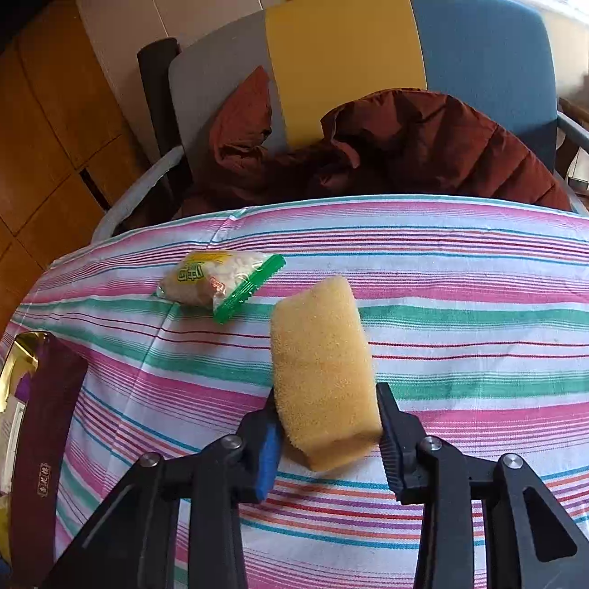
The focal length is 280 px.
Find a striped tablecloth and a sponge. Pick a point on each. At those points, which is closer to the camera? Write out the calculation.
Striped tablecloth: pixel (513, 317), depth ≈ 14.5 cm
Sponge: pixel (321, 367), depth ≈ 9.2 cm
Compare the depths: 9.2 < 14.5
Answer: sponge
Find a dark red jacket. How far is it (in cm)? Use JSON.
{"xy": [422, 150], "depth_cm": 30.8}
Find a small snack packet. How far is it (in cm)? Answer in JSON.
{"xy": [216, 281], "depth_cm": 16.4}
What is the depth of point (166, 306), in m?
0.208
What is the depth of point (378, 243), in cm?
19.8
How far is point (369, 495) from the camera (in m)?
0.109
